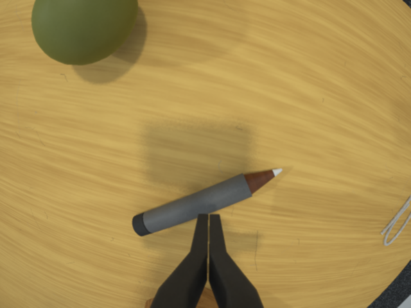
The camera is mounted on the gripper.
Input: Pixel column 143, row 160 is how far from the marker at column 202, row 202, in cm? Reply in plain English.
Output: The distance is about 4.7 cm.
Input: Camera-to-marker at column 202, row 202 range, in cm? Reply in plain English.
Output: About 12.4 cm from the camera.
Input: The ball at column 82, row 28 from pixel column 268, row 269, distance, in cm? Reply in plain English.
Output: It comes to 22.4 cm.
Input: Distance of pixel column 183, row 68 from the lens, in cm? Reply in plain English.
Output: I'd say 11.2 cm.
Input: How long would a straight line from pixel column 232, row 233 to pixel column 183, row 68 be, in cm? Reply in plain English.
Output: It's about 12.4 cm.
